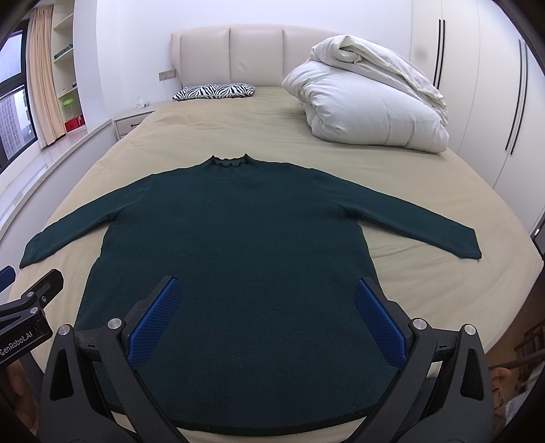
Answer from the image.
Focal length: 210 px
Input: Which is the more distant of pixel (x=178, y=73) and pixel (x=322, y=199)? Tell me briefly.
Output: Looks like pixel (x=178, y=73).
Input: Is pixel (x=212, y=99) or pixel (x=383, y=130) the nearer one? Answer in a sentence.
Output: It's pixel (x=383, y=130).
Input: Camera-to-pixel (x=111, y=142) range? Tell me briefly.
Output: Around 58.0 in.
